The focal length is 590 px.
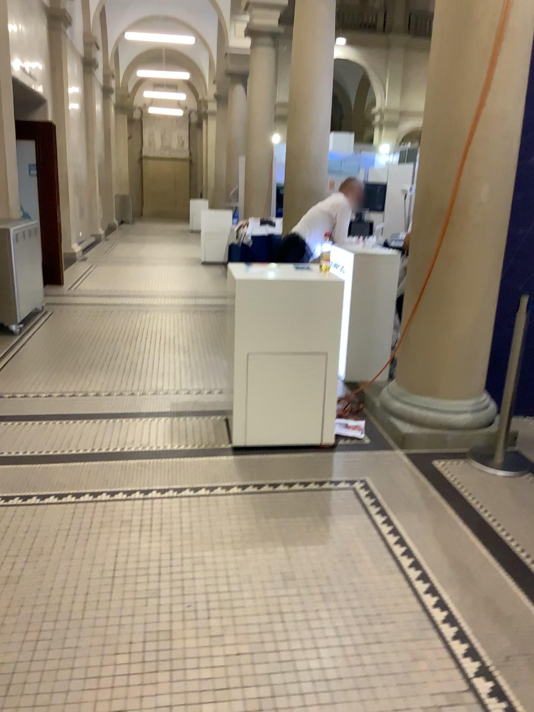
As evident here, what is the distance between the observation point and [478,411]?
3.63 meters

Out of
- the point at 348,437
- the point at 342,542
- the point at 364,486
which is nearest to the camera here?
the point at 342,542

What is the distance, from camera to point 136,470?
3123mm

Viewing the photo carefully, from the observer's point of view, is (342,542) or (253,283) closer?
(342,542)

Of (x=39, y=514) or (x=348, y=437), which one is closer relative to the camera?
(x=39, y=514)

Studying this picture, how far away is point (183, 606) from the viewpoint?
2.13m

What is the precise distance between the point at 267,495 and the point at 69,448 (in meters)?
1.20

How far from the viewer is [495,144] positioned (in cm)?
320

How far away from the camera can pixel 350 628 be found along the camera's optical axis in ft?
6.72

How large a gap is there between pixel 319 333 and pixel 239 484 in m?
0.91

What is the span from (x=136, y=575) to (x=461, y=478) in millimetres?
1783

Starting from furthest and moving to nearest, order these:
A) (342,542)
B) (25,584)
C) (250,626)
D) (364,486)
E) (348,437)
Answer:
(348,437)
(364,486)
(342,542)
(25,584)
(250,626)

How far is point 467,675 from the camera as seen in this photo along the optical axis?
1855mm

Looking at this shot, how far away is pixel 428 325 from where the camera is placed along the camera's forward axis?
3486mm

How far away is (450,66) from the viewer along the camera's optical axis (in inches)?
123

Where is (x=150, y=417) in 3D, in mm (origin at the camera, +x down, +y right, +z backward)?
(442, -741, -3805)

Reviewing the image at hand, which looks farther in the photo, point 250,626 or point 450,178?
point 450,178

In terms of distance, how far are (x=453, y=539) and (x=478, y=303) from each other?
144cm

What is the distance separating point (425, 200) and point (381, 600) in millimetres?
2149

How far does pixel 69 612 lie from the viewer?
6.81 ft

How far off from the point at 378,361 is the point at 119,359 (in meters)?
2.12

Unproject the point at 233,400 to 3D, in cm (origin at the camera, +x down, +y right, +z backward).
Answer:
(29, -18, -330)

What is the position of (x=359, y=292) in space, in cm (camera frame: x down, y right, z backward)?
(-43, 71, -453)
